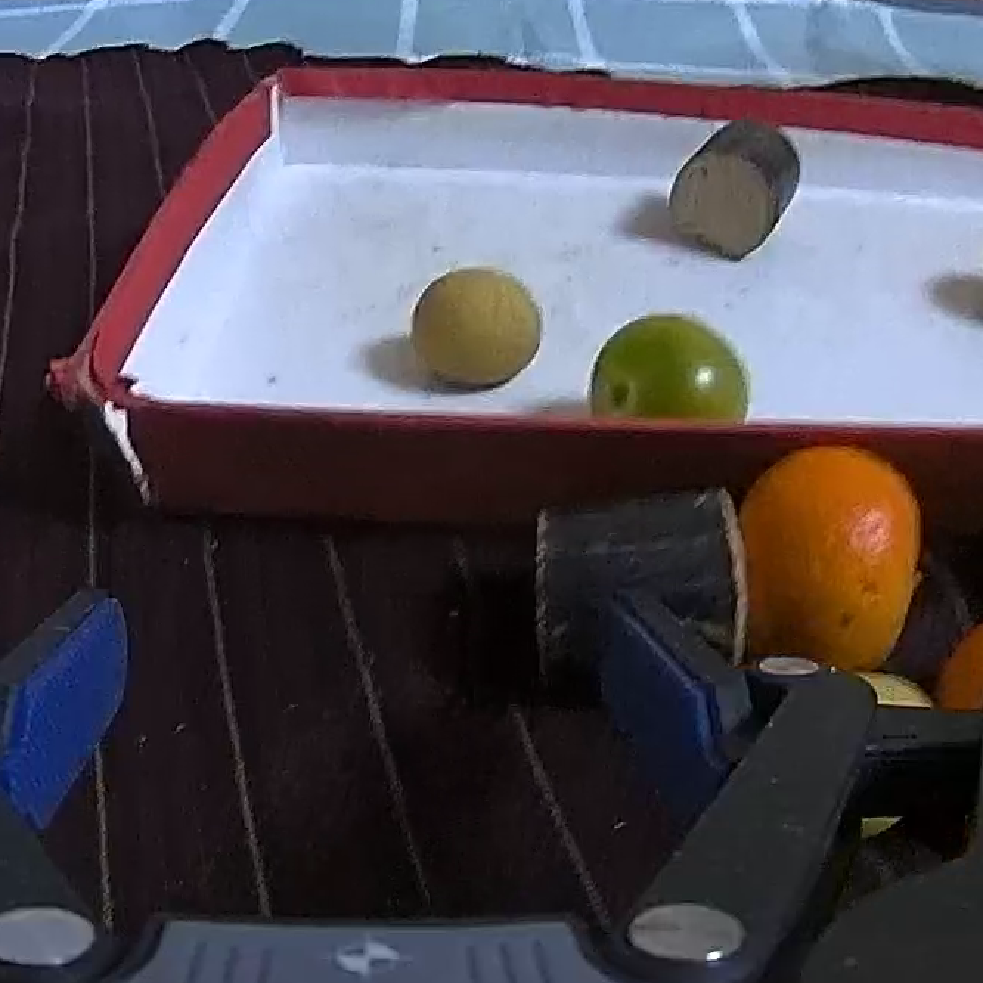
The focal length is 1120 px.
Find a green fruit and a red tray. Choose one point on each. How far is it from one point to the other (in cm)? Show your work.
Green fruit: at (657, 366), depth: about 22.4 cm
Red tray: at (247, 366), depth: about 27.4 cm
Gap in the image plane: about 8.9 cm
Depth gap = 27.4 - 22.4 = 5.0 cm
Straight-line distance = sqrt(gap in the image plane^2 + depth gap^2) = sqrt(8.9^2 + 5.0^2) = 10.2 cm
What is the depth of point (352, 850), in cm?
16.2
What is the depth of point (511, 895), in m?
0.153
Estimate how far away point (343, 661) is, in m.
0.198
